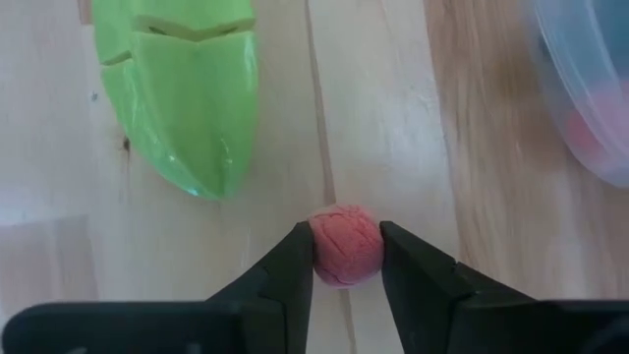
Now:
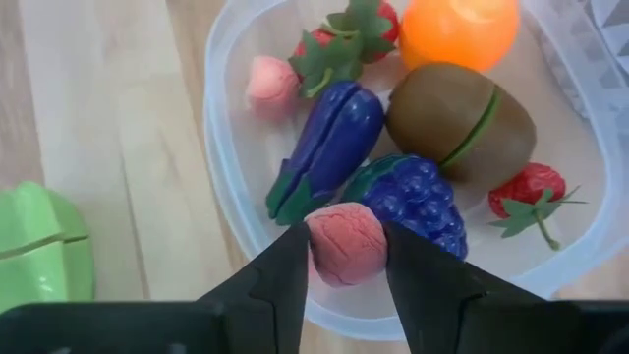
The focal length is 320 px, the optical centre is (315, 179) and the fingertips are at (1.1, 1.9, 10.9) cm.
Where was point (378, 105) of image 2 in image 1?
out of view
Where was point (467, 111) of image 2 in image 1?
out of view
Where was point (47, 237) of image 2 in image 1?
[238, 20]
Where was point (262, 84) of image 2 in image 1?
out of view
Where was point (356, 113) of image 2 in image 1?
out of view
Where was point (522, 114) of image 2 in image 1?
out of view
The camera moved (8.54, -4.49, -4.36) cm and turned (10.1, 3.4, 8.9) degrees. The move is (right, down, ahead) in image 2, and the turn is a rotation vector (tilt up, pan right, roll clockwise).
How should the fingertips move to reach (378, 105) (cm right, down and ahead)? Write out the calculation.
Same point in image 1: out of view, so can't triangulate
Depth by eye ≈ 14.3 cm
Right of the camera = (x - centre x) * depth / focal length = (378 - 315) * 14.3 / 320 = 2.8 cm
Down from the camera = (y - centre y) * depth / focal length = (105 - 179) * 14.3 / 320 = -3.3 cm
From the fingertips = (right, down, depth) - fingertips = (2.8, -3.3, 14.3) - (1.1, 1.9, 10.9) = (1.7, -5.2, 3.4) cm
Is that point where the fingertips would close? no
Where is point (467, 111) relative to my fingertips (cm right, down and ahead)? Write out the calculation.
Same point in image 1: out of view, so can't triangulate
Depth by eye ≈ 13.0 cm
Right of the camera = (x - centre x) * depth / focal length = (467 - 315) * 13.0 / 320 = 6.2 cm
Down from the camera = (y - centre y) * depth / focal length = (111 - 179) * 13.0 / 320 = -2.8 cm
From the fingertips = (right, down, depth) - fingertips = (6.2, -2.8, 13.0) - (1.1, 1.9, 10.9) = (5.1, -4.7, 2.1) cm
Is that point where the fingertips would close? no
